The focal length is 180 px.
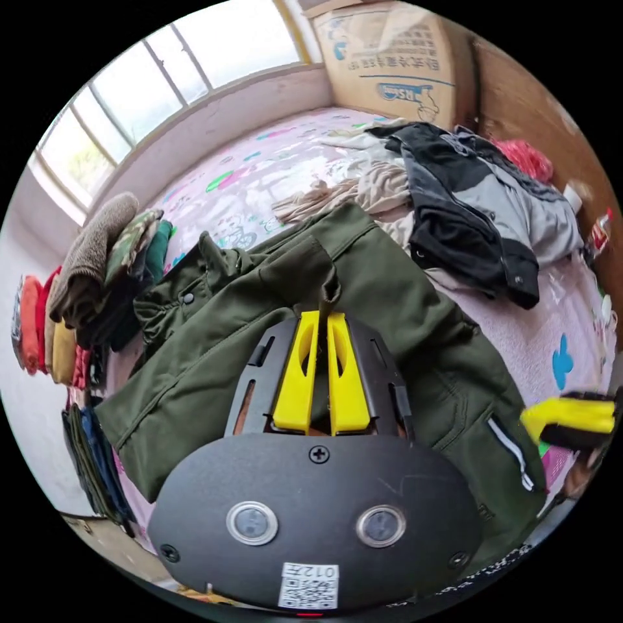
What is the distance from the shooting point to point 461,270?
0.20 metres

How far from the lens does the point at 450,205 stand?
0.739ft

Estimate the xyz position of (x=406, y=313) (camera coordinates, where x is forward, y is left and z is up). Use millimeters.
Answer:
(181, -98, 3)

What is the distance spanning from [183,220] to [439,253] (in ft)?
2.67

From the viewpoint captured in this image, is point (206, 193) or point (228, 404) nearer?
point (228, 404)

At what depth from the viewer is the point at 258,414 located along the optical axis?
0.06 metres

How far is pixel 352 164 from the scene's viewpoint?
36.7cm

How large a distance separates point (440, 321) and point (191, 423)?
0.30m

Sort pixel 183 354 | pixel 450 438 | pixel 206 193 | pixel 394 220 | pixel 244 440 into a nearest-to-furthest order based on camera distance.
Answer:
pixel 244 440, pixel 450 438, pixel 183 354, pixel 394 220, pixel 206 193

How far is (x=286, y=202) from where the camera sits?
1.245 ft

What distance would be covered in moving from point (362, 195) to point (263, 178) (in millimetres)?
396

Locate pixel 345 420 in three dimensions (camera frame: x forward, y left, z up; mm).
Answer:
(63, -12, -40)

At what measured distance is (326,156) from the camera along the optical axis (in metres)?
0.46

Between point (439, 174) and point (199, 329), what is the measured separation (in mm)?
532

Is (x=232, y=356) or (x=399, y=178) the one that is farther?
(x=399, y=178)

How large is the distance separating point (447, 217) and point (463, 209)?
57 mm

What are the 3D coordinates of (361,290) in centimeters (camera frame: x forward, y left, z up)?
(20.4, -5.2, 2.9)

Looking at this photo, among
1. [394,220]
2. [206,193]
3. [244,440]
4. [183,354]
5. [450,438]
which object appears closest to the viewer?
[244,440]

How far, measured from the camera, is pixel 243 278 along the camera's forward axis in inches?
8.98

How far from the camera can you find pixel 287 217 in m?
0.35

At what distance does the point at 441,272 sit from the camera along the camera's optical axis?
22.4 cm

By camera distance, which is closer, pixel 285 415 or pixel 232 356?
pixel 285 415

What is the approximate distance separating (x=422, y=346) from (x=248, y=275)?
22.7cm
